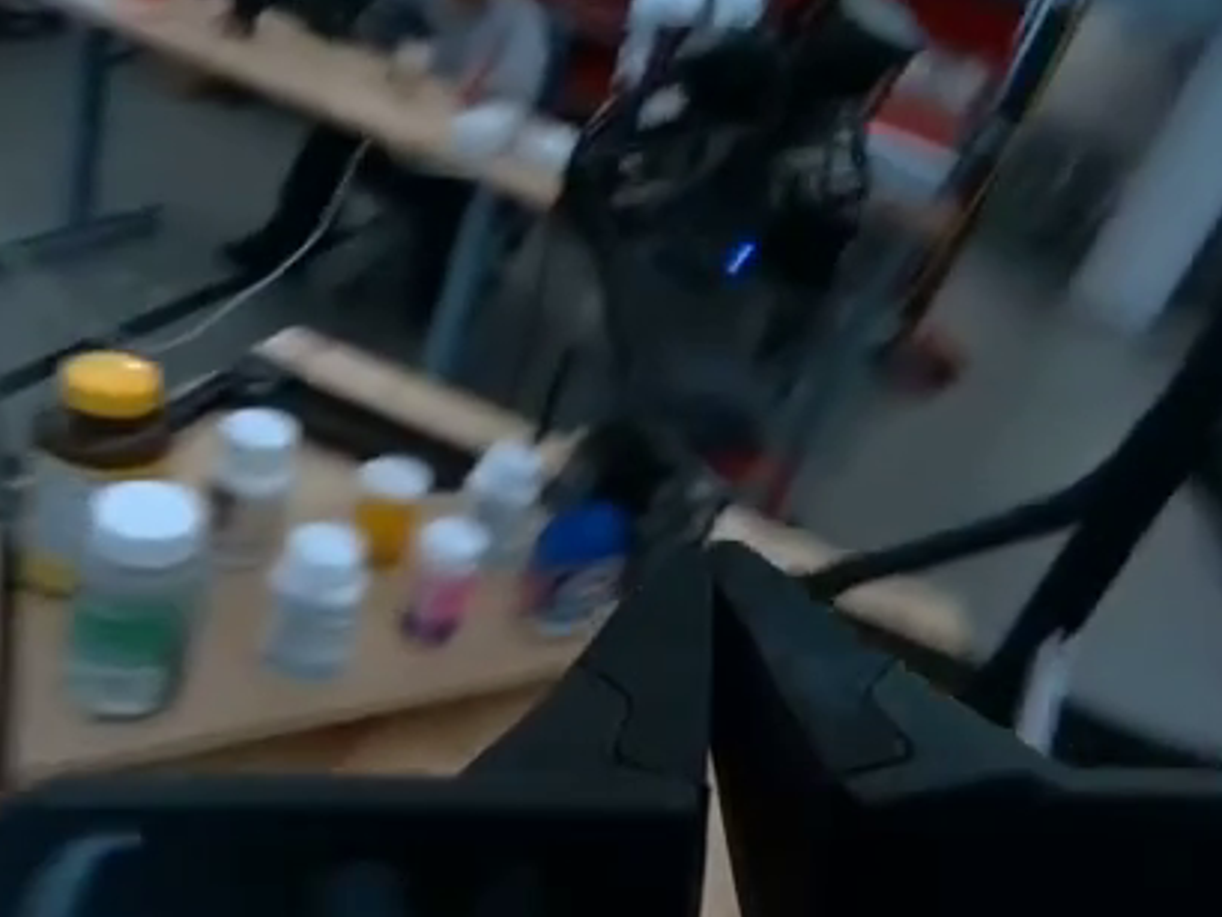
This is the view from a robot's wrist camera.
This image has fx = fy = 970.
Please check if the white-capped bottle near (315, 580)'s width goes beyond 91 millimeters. no
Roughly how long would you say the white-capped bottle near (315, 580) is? 92 millimeters
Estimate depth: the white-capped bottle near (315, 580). 537 millimeters
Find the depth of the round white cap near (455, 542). 606 millimeters
